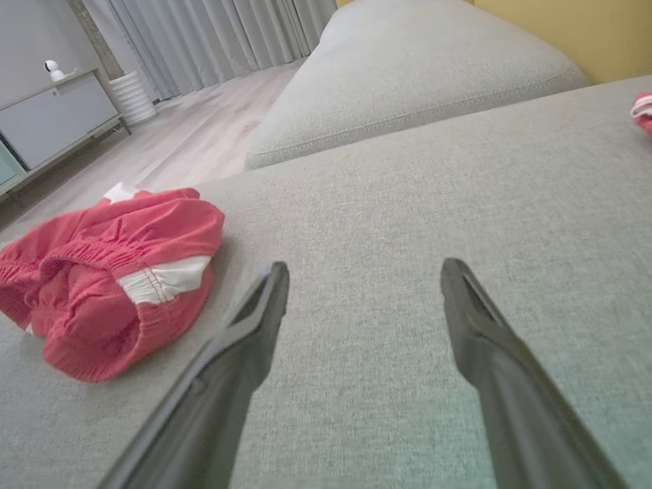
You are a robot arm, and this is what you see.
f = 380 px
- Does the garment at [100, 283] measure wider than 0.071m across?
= yep
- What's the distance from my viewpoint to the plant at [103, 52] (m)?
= 2.9
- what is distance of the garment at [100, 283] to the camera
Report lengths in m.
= 0.2
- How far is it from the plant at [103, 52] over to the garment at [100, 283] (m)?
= 3.6
